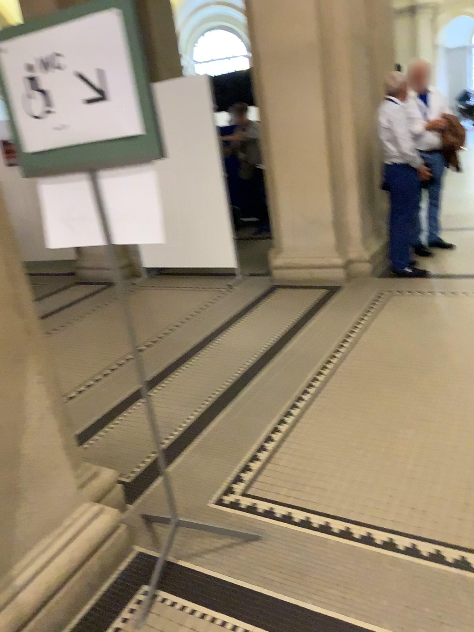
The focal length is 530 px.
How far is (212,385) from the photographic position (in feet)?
10.6

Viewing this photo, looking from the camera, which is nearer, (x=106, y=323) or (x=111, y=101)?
(x=111, y=101)

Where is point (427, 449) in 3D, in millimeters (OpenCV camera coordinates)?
(840, 600, 2334)

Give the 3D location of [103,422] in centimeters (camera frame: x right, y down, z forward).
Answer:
(-76, 61, 296)

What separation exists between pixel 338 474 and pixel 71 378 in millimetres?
2058

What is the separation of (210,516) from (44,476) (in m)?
0.72

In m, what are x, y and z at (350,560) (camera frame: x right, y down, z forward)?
(0.39, 0.86, 1.83)

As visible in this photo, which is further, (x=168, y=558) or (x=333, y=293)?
(x=333, y=293)

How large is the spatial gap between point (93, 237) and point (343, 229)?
3477mm

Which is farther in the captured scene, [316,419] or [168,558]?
[316,419]

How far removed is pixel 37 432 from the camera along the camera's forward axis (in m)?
1.72

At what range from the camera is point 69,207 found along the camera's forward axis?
160 cm

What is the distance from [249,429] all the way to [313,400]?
16.4 inches

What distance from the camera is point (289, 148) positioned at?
4539 mm

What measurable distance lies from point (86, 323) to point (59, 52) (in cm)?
345

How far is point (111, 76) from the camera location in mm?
1358

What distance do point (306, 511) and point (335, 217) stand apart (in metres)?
3.15

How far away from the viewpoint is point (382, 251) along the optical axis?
497cm

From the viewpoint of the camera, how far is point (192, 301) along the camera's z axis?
4836 millimetres

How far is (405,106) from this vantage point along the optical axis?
13.9ft

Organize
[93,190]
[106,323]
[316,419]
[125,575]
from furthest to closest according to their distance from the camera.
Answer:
[106,323] → [316,419] → [125,575] → [93,190]

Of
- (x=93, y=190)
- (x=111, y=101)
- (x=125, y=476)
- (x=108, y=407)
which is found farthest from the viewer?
(x=108, y=407)

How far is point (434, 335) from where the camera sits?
3.41 metres
